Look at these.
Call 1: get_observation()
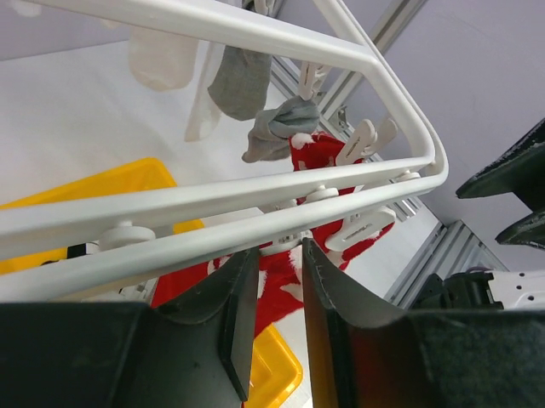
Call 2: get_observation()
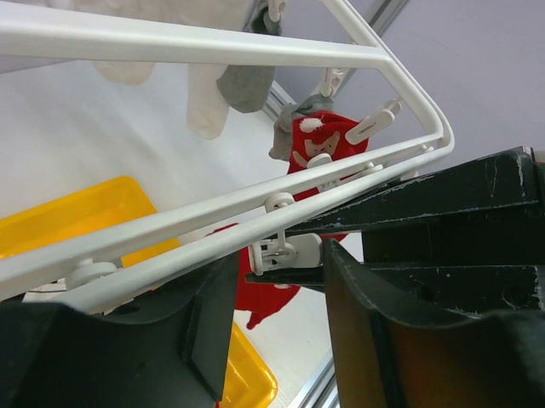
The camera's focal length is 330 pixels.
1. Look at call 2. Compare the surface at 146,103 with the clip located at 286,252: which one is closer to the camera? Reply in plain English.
It's the clip located at 286,252.
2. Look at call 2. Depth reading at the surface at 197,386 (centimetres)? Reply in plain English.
The depth is 8.3 centimetres.
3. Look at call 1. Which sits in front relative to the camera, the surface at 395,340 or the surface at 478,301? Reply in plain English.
It looks like the surface at 395,340 is nearer.
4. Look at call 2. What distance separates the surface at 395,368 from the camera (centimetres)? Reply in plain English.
That's 5.8 centimetres.
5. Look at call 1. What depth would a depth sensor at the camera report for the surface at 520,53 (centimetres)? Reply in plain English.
That's 58.5 centimetres.
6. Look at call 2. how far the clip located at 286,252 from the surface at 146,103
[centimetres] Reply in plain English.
It's about 59.6 centimetres.
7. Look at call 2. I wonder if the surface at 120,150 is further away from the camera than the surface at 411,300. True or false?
true
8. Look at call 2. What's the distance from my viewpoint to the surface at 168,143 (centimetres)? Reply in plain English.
Somewhere near 62.1 centimetres.
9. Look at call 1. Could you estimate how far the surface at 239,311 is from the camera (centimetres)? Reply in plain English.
It's roughly 7.5 centimetres from the lens.
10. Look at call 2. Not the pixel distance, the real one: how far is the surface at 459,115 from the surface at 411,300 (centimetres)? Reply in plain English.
Close to 71.7 centimetres.
